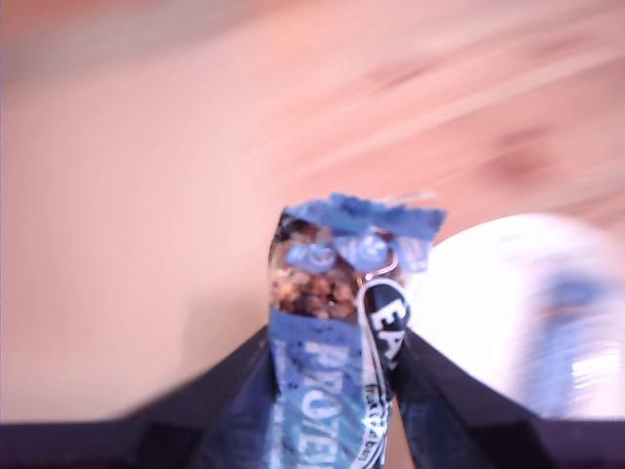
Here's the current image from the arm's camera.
[INFO] depth at pixel (96, 72) (centimeters): 35.2
[INFO] line length pixel (77, 97) to pixel (490, 436) (centimeters): 37.2
[INFO] pixel (490, 436) vs pixel (484, 101) farther: pixel (484, 101)
[INFO] pixel (484, 101) distance from pixel (167, 51) (centimeters): 26.8
[INFO] pixel (556, 319) depth (centimeters): 32.5
[INFO] pixel (496, 252) depth estimate (centimeters): 32.6
[INFO] straight-line distance pixel (96, 72) to pixel (496, 252) (centimeters): 33.6
[INFO] lens-to-pixel (167, 51) distance (centimeters): 36.4
